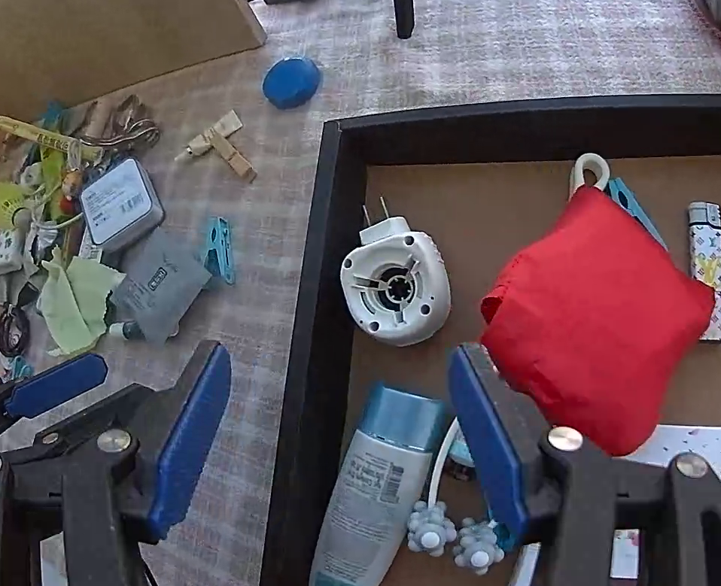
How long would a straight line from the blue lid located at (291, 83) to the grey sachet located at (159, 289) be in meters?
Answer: Roughly 0.196 m.
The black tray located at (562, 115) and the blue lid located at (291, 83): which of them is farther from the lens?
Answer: The blue lid.
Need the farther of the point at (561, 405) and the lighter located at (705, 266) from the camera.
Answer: The lighter located at (705, 266).
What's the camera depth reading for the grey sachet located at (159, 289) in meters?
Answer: Roughly 0.330 m.
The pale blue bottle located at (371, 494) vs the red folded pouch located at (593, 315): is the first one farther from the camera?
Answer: Yes.
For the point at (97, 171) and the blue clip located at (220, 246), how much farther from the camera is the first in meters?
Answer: Roughly 0.063 m.
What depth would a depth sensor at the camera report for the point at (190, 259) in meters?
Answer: Roughly 0.331 m.
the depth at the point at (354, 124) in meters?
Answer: Roughly 0.272 m.
